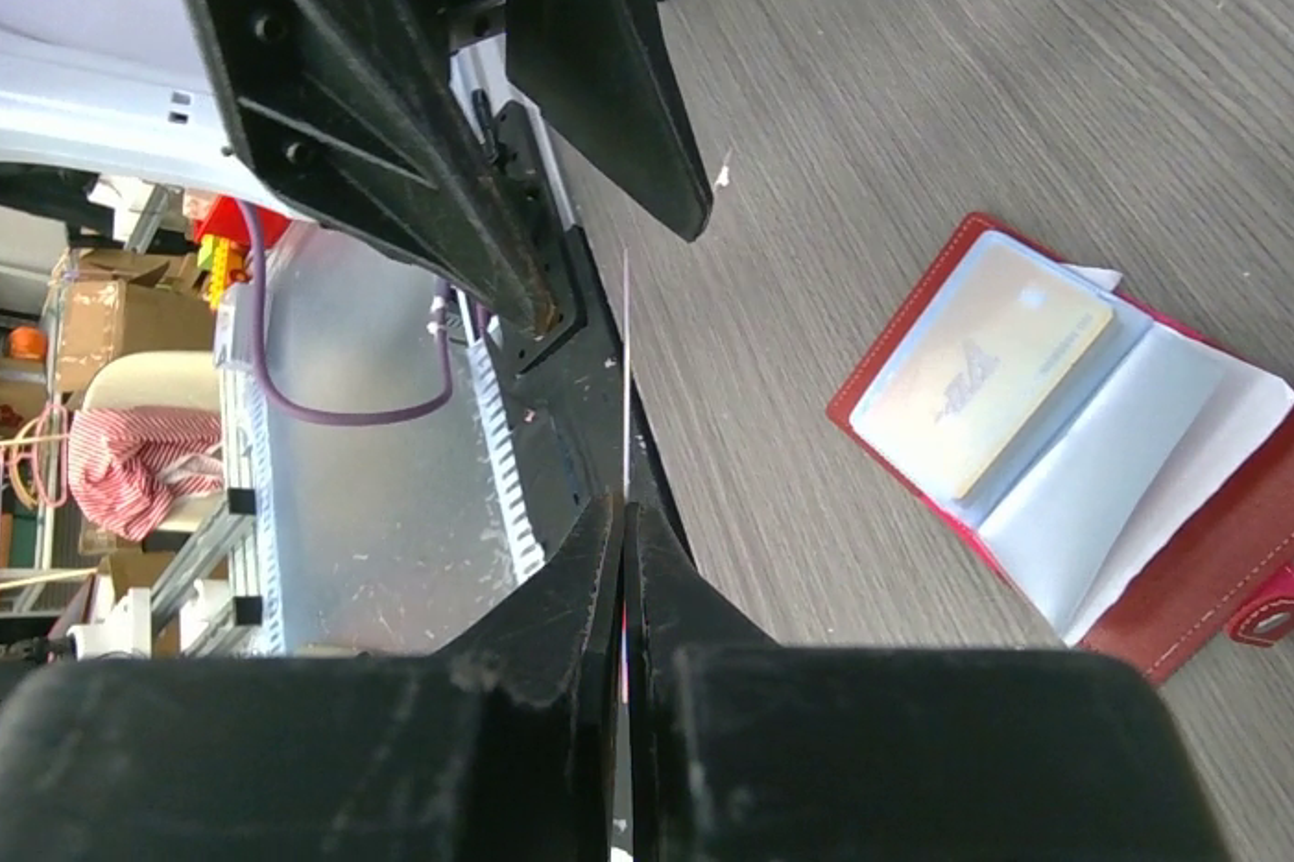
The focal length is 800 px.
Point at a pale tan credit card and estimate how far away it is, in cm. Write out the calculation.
Pixel: (1010, 325)
Opposite edges: (894, 463), (1055, 270)
Size in pixels = sqrt((1055 - 894)^2 + (463 - 270)^2) = 251 px
True size: about 9.2 cm
Distance from the camera = focal length * true size / size in pixels = 800 * 9.2 / 251 = 29.3 cm
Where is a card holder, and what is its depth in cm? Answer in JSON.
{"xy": [1206, 584], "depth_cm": 24.9}
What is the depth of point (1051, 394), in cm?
28.3
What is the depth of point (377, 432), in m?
0.654
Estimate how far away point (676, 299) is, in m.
0.437
